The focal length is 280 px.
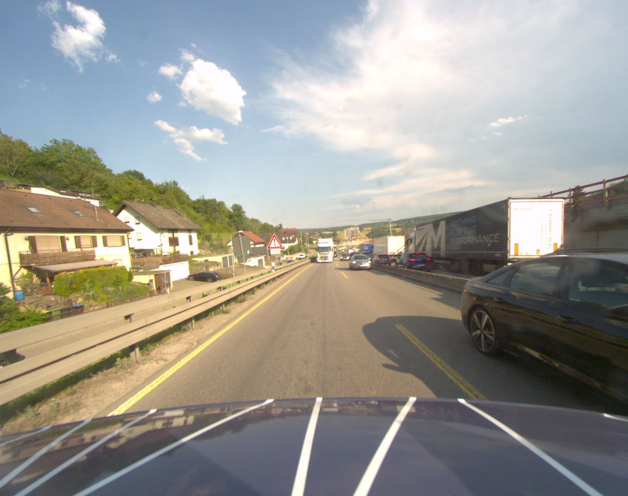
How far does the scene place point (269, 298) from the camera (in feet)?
36.1

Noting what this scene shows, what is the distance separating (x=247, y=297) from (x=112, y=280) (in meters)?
21.4

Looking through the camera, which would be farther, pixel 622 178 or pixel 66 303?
pixel 66 303

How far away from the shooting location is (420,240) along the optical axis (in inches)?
991

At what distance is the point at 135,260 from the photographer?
38.1 m

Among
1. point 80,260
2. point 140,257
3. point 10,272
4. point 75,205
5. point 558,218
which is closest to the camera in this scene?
point 558,218

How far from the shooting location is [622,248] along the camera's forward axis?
50.5ft

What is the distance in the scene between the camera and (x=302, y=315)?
768cm

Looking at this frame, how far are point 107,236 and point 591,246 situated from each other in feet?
140

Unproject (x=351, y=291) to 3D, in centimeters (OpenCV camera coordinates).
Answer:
(166, 192, 1211)

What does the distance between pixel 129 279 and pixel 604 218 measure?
39621 millimetres

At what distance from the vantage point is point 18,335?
54.9 feet

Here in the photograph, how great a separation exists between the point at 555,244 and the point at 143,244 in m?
54.9

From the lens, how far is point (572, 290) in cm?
407

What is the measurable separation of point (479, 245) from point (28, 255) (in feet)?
108

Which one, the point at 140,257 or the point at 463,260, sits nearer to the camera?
the point at 463,260

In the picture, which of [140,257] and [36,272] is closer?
[36,272]

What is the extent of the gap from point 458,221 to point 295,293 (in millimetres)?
12488

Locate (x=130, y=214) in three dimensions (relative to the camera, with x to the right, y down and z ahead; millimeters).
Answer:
(-31881, -5755, 49037)

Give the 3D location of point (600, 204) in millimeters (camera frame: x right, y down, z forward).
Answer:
(16509, -2476, 15636)

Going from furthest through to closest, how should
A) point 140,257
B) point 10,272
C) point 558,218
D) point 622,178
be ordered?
point 140,257, point 10,272, point 622,178, point 558,218

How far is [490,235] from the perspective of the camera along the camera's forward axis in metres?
14.4

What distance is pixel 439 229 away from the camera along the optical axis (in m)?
21.1
